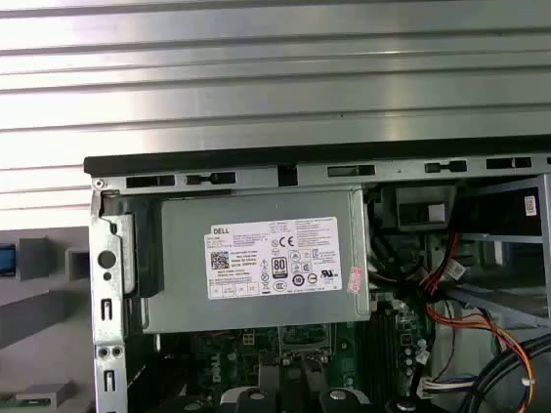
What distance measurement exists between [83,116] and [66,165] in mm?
51

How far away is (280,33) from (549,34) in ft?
0.910

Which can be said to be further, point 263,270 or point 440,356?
point 440,356

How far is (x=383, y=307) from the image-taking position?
359 millimetres

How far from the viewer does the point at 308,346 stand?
0.351 m

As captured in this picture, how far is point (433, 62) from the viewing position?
397 millimetres

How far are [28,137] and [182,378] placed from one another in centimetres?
28.0

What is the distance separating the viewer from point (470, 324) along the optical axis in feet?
1.052

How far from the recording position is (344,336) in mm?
358

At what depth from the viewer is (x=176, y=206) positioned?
0.220 meters

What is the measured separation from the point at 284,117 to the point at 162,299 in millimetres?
233

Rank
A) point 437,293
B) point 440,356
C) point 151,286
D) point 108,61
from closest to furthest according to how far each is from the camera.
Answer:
point 151,286, point 437,293, point 440,356, point 108,61

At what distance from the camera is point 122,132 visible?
380mm

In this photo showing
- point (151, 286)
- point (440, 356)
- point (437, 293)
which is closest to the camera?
point (151, 286)

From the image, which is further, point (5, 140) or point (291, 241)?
point (5, 140)

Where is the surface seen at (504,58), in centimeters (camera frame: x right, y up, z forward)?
(23.5, 15.2, 40.1)

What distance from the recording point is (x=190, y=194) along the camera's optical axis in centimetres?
21.9

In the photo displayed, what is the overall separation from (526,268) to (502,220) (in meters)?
0.146

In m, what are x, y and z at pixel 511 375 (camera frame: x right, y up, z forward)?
(0.238, -0.170, 0.385)

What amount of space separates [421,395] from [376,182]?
0.229 m

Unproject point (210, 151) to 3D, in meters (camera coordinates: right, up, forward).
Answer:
(-0.036, 0.030, 0.212)

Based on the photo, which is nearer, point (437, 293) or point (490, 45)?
point (437, 293)

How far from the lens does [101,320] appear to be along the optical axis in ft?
0.659
